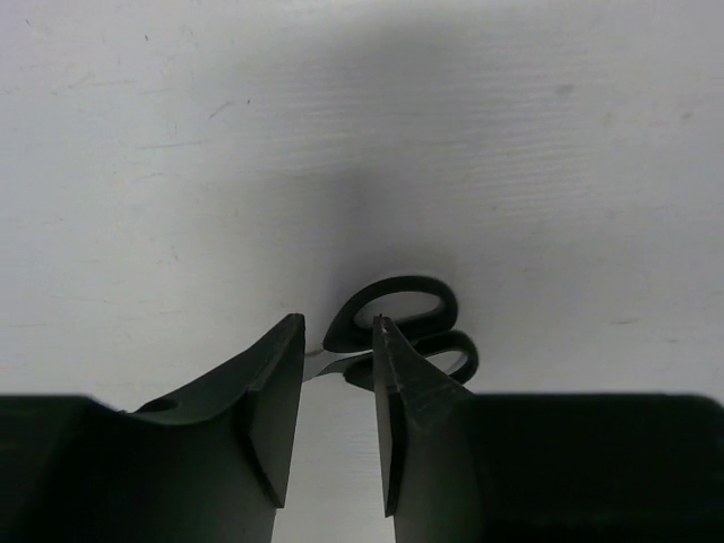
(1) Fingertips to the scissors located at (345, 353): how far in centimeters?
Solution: 5.3 cm
